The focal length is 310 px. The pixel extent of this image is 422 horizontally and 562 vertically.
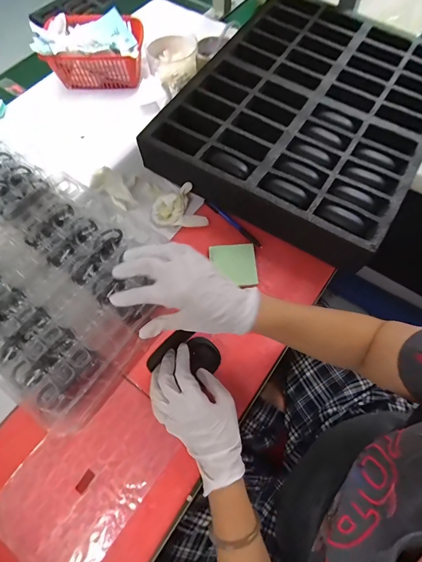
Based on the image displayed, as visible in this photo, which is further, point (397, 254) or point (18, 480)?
point (397, 254)

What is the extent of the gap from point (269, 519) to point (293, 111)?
2.337 feet

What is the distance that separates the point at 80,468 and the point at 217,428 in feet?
0.639

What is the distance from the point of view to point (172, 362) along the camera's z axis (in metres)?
0.410

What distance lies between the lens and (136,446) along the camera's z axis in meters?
0.413

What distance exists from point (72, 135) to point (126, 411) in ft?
1.906

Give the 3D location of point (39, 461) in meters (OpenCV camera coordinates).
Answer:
(-0.228, 0.240, 0.412)

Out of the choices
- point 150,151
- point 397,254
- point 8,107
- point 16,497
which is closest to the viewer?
point 16,497

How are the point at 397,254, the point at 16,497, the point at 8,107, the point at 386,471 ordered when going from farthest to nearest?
the point at 397,254 > the point at 8,107 > the point at 16,497 > the point at 386,471

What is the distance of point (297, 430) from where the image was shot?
1.905 feet

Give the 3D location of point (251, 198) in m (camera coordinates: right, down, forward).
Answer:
(0.066, -0.134, 0.507)

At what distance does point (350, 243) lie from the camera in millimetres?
460

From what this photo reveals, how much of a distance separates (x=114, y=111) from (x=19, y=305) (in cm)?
53.3

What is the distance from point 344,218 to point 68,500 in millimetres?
549

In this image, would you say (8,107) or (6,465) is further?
(8,107)

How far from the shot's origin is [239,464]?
375mm

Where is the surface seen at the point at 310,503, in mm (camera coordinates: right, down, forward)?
(140, 314, 436)

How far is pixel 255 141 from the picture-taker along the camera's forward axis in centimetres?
54.2

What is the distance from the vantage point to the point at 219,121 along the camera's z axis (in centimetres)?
56.3

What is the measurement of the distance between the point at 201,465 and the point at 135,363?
6.55 inches

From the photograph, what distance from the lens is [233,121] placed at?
564 mm

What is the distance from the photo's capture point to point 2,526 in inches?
14.92

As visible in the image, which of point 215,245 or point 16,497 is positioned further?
point 215,245
